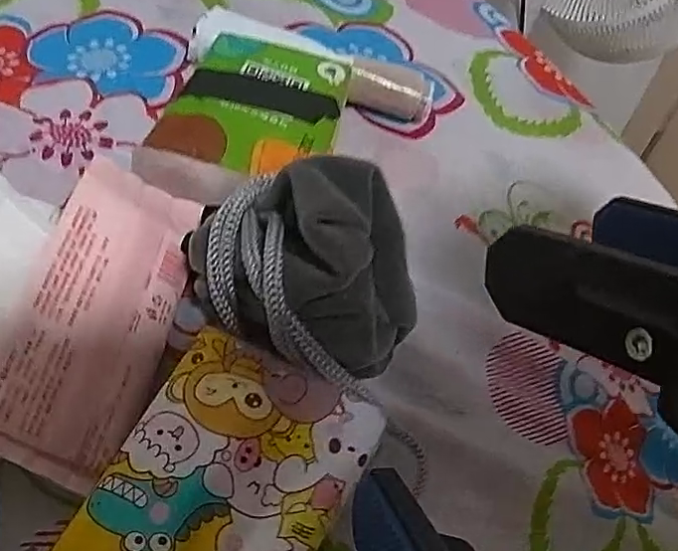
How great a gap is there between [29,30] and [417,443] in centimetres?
23.7

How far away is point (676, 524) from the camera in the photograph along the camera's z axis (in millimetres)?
168

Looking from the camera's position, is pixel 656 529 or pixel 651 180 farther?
pixel 651 180

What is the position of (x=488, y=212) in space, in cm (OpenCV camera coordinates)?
(5.6, -2.3, 22.3)

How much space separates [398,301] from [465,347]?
4.9cm

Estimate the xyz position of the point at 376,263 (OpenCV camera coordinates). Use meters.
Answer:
(0.009, -0.003, 0.140)

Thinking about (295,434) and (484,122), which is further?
(484,122)

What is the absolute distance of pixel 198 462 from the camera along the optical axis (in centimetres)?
12.1

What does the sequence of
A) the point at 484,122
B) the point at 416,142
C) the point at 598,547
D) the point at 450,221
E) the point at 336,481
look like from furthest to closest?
the point at 484,122
the point at 416,142
the point at 450,221
the point at 598,547
the point at 336,481

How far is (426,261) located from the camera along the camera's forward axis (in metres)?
0.20

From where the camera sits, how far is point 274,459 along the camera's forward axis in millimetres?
127

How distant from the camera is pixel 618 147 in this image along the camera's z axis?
0.28 meters

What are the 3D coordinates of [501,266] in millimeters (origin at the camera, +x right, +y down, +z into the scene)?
(32, -2, 117)

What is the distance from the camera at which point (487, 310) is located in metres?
0.20

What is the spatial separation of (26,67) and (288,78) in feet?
0.37

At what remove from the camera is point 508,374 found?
18.4 cm

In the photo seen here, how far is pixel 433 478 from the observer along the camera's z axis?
0.16 m

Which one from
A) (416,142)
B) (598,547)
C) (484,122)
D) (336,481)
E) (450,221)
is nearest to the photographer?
(336,481)

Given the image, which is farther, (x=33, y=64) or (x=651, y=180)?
(x=651, y=180)

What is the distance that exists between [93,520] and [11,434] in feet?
0.10

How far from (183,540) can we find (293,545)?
0.90 inches

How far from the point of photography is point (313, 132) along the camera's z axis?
0.19 meters

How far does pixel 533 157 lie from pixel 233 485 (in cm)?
19.3
